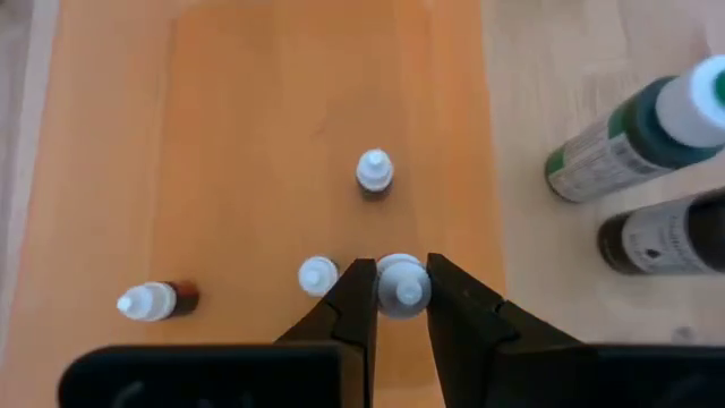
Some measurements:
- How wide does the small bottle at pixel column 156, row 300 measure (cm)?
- 1.8 centimetres wide.
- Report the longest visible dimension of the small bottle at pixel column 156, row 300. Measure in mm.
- It measures roughly 42 millimetres.
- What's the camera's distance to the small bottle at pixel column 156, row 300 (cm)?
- I'd estimate 17.1 centimetres.
